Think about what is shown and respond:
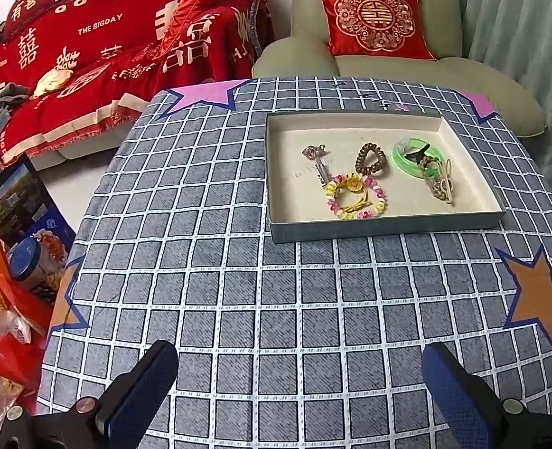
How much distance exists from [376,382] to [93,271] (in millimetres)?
341

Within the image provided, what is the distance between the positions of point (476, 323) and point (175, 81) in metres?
1.061

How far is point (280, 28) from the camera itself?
1365 millimetres

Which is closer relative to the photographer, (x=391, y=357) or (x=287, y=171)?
(x=391, y=357)

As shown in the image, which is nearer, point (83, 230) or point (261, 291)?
point (261, 291)

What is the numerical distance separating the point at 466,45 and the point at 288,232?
1.443 m

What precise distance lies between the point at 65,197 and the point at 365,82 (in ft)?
4.573

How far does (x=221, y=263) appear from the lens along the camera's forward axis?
30.7cm

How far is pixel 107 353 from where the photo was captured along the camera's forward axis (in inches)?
9.91

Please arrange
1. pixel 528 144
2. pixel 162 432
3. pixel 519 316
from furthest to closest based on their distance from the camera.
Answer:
1. pixel 528 144
2. pixel 519 316
3. pixel 162 432

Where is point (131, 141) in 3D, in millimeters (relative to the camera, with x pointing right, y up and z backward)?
(-260, 154, -470)

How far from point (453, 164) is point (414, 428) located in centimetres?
36.6

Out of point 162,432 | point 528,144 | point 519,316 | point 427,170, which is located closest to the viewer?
point 162,432

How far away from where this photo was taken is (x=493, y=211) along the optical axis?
305 millimetres

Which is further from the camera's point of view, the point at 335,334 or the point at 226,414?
the point at 335,334

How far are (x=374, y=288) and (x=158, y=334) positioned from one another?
22.3cm

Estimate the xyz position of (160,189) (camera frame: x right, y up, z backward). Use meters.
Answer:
(-0.162, 0.052, -0.387)

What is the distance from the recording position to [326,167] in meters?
0.379

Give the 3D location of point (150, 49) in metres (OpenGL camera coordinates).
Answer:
(-0.572, 0.798, -1.064)

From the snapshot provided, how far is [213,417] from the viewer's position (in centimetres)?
21.3

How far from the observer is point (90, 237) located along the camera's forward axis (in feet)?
1.138

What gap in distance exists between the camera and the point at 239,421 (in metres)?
0.210

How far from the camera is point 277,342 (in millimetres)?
252
